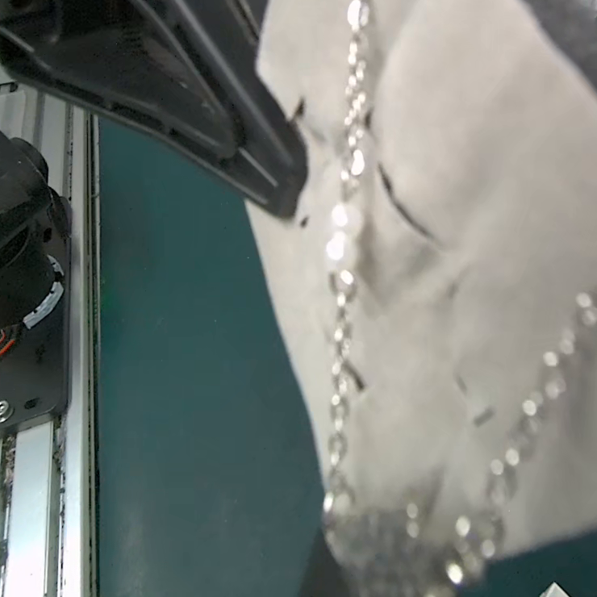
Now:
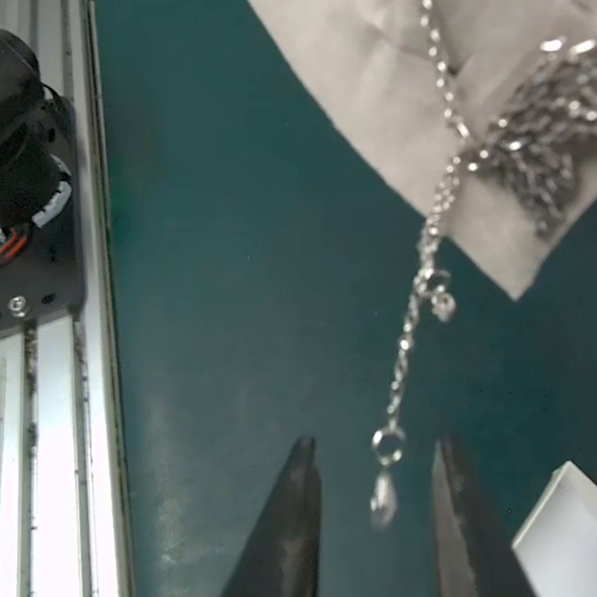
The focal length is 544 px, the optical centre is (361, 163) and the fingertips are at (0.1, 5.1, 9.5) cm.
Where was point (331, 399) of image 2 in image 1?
[314, 516]
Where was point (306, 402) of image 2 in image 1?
[288, 520]
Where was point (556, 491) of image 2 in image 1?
out of view
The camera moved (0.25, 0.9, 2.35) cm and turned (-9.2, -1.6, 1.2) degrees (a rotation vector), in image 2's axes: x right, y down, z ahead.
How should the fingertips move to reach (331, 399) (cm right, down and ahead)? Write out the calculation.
In image 1: (314, 516)
Lens distortion: small
With the camera's turn undone = (314, 516) rotated by (9.2, 1.6, -1.2) degrees = (338, 403)
Parallax in x = 338 - 331 = 7 px, too small to triangulate
Estimated depth ~ 33.4 cm
Right of the camera ~ -1.9 cm
Down from the camera ~ 13.6 cm
From the fingertips = (right, down, depth) - fingertips = (-1.9, 13.6, 33.4) - (0.1, 5.1, 9.5) = (-2.0, 8.5, 23.9) cm
Is that point where the fingertips would close? no
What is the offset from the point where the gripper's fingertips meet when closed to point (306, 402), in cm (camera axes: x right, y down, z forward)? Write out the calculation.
In image 1: (288, 520)
Lens distortion: small
With the camera's turn undone = (288, 520) rotated by (9.2, 1.6, -1.2) degrees = (315, 406)
Parallax in x = 315 - 306 = 9 px, too small to triangulate
Estimated depth ~ 33.3 cm
Right of the camera ~ -3.4 cm
Down from the camera ~ 13.7 cm
From the fingertips = (right, down, depth) - fingertips = (-3.4, 13.7, 33.3) - (0.1, 5.1, 9.5) = (-3.5, 8.6, 23.8) cm
Is that point where the fingertips would close? no
